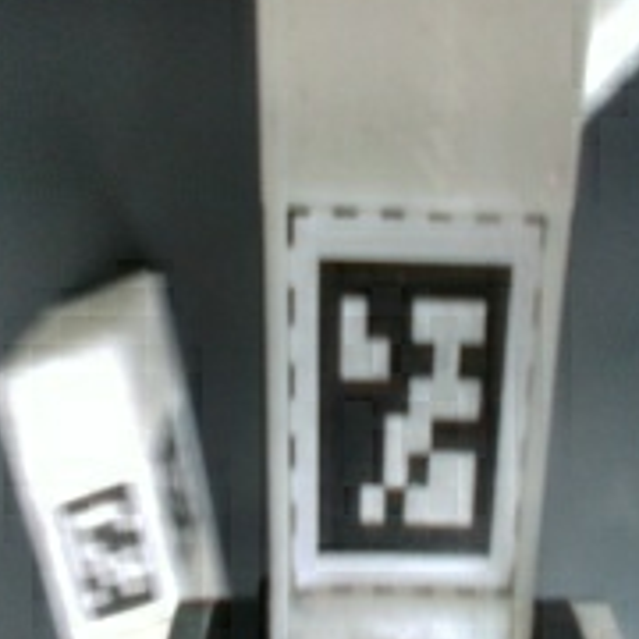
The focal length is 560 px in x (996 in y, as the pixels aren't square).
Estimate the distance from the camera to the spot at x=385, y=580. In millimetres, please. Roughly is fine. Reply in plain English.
The spot at x=385, y=580 sits 73 millimeters from the camera.
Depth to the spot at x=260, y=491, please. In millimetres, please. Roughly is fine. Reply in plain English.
Measured from the camera, the spot at x=260, y=491 is 169 millimeters away.
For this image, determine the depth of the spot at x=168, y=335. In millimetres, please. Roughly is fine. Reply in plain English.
Looking through the camera, the spot at x=168, y=335 is about 160 millimeters away.
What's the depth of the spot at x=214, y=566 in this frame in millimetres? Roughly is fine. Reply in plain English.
The distance between the lens and the spot at x=214, y=566 is 172 millimeters.
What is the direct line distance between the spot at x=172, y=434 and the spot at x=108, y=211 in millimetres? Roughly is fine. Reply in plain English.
The spot at x=108, y=211 lies at a distance from the spot at x=172, y=434 of about 38 millimeters.
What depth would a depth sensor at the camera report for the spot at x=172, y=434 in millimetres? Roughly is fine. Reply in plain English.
Along the camera's viewing axis, the spot at x=172, y=434 is 154 millimeters out.
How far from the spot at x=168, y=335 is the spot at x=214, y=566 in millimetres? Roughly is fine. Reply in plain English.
Measured point to point, the spot at x=214, y=566 and the spot at x=168, y=335 are 43 millimeters apart.
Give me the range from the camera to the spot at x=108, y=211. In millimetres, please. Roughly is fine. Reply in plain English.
The estimated depth of the spot at x=108, y=211 from the camera is 156 millimeters.
